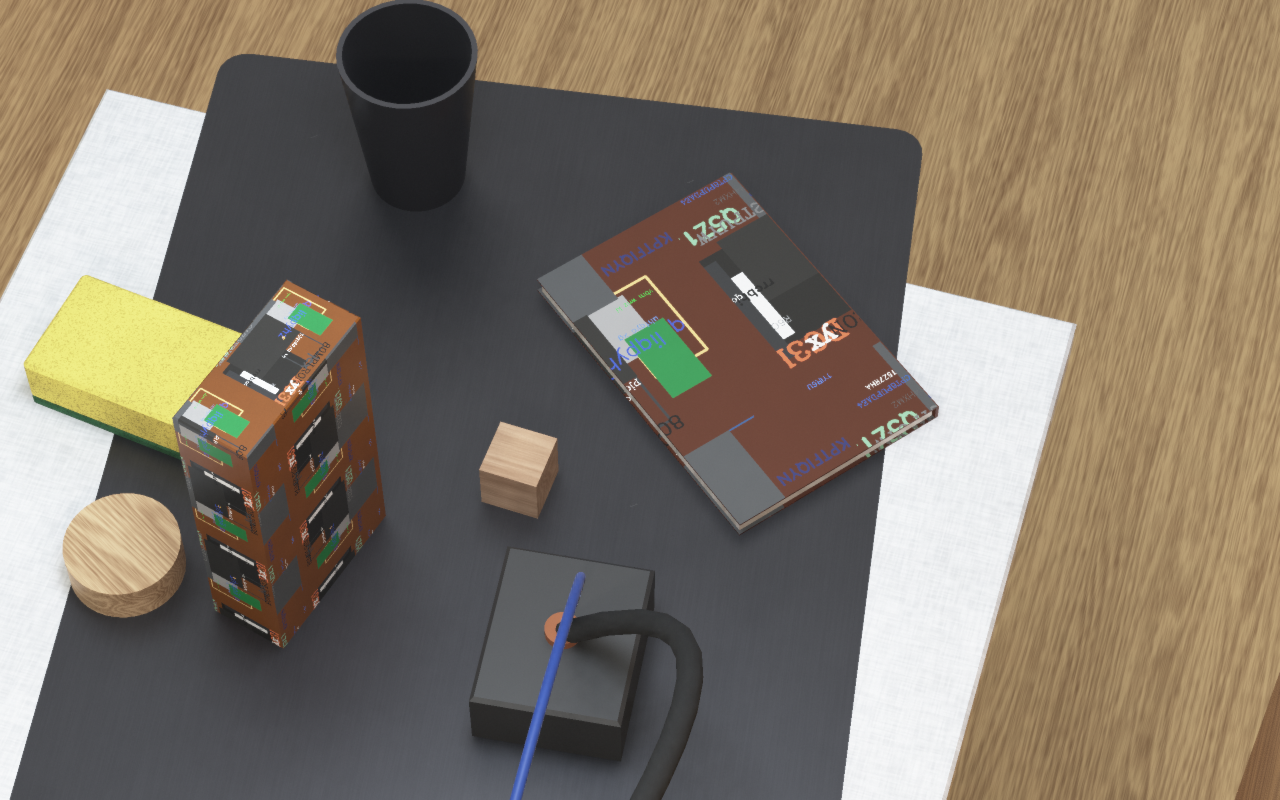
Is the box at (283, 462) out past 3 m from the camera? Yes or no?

no

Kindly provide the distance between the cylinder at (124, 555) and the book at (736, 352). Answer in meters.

0.33 m

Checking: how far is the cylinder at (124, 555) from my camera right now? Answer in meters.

1.55 m

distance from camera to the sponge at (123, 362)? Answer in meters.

1.60 m

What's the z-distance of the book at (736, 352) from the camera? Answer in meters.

1.63 m

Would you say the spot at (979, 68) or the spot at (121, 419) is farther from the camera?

the spot at (979, 68)

